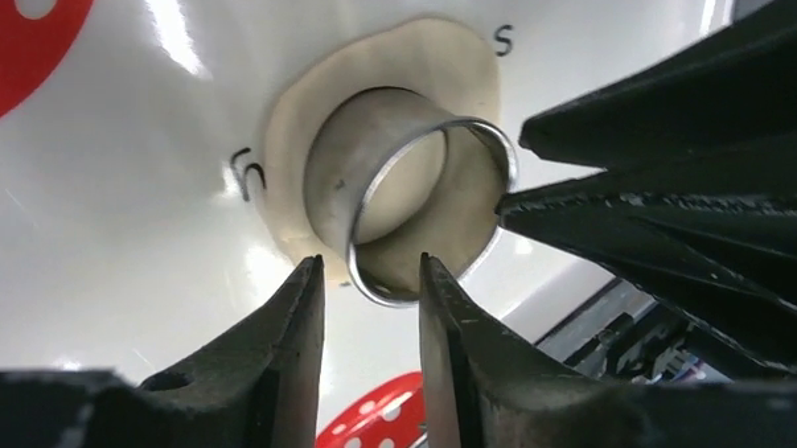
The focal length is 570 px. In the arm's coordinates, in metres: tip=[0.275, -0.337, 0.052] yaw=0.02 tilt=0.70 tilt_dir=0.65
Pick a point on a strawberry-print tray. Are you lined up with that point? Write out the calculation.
Strawberry-print tray: at (72, 23)
Where the gripper would land, going straight down: (334, 235)
Error right in the image ~ -0.052 m
Error up in the image ~ 0.062 m
Image right, in the arm's axes = (cos(yaw), sin(yaw)) = (cos(0.02), sin(0.02)) = (1.000, 0.020)
Image up, in the arm's axes = (-sin(yaw), cos(yaw)) = (-0.020, 1.000)
Move = error right * image right + error up * image up = -0.052 * (1.000, 0.020) + 0.062 * (-0.020, 1.000) = (-0.053, 0.061) m
New position = tip + move = (0.275, -0.337) + (-0.053, 0.061) = (0.222, -0.276) m
Length of the move = sqrt((-0.053)**2 + 0.061**2) = 0.081 m
Lined up (within 0.02 m)? 0.081 >= 0.02, so no
